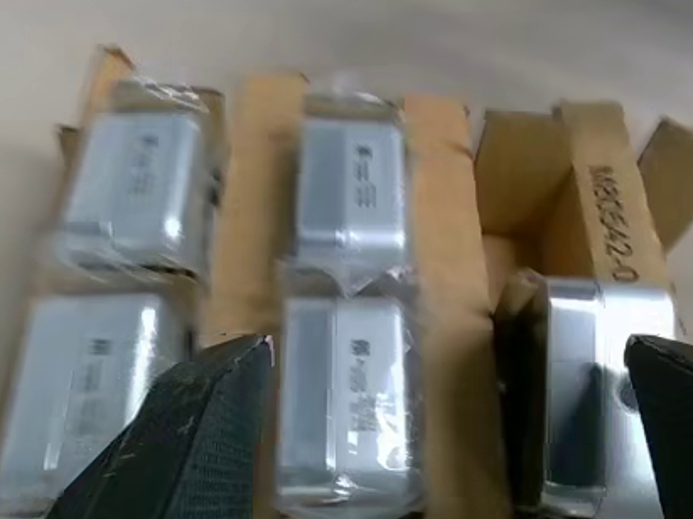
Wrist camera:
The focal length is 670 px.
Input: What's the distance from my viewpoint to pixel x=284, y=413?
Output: By my estimate, pixel x=284, y=413 is 109 mm from the camera.
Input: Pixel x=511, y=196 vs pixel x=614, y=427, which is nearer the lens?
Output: Between pixel x=614, y=427 and pixel x=511, y=196, the nearer to the camera turns out to be pixel x=614, y=427.
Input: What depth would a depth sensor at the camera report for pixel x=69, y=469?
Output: Measured from the camera, pixel x=69, y=469 is 103 mm away.
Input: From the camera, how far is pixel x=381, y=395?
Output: Pixel x=381, y=395 is at a depth of 110 mm.
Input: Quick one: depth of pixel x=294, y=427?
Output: The scene depth at pixel x=294, y=427 is 107 mm.
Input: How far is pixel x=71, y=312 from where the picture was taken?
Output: The distance from the camera to pixel x=71, y=312 is 119 mm.
